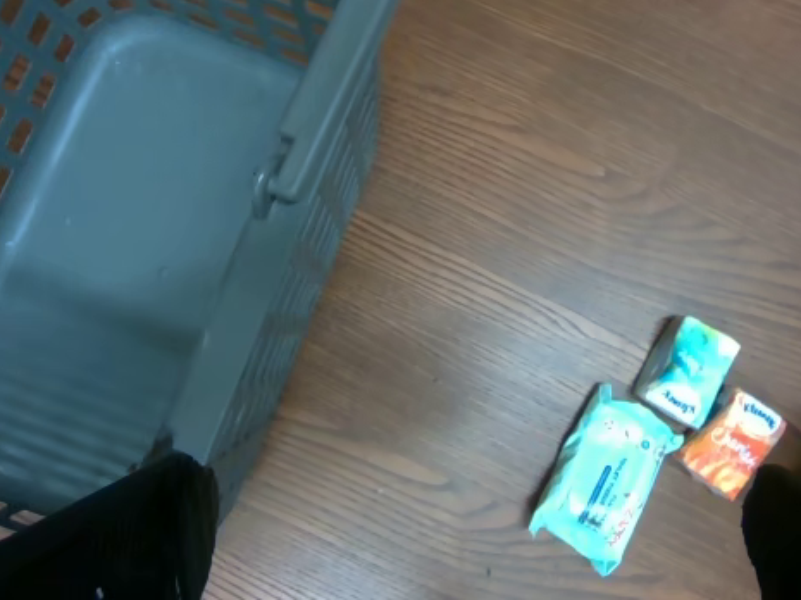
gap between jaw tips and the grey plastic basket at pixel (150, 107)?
Around 447 millimeters, I'd say.

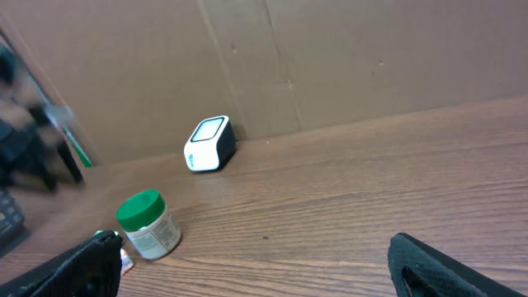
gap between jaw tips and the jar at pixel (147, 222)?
Around 324 millimeters, I'd say.

